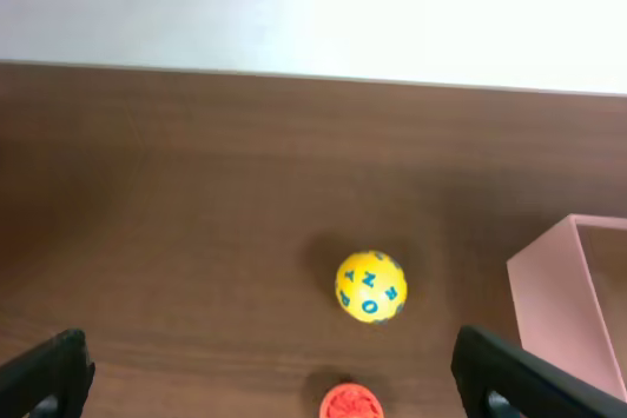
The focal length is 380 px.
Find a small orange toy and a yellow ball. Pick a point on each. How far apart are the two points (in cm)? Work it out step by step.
Small orange toy: pixel (347, 399), depth ≈ 32.0 cm
Yellow ball: pixel (370, 282), depth ≈ 33.1 cm
Difference in the image plane ≈ 10.0 cm
Depth difference = 33.1 − 32.0 = 1.1 cm
Straight-line distance = √(difference in the image plane² + depth difference²) = √(10.0² + 1.1²) = 10.1 cm
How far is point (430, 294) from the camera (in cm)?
39.1
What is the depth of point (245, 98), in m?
0.535
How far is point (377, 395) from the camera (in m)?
0.344
